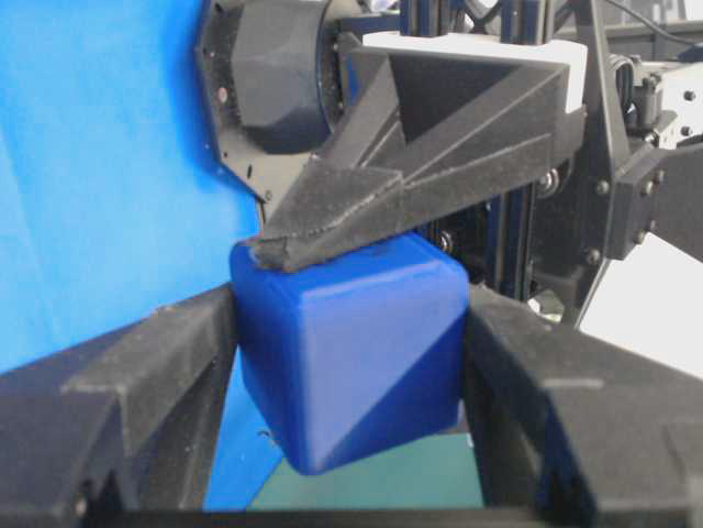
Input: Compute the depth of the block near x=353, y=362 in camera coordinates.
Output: Roughly 13.5 cm from the viewpoint.
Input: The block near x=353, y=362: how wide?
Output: Looks like 4.6 cm.
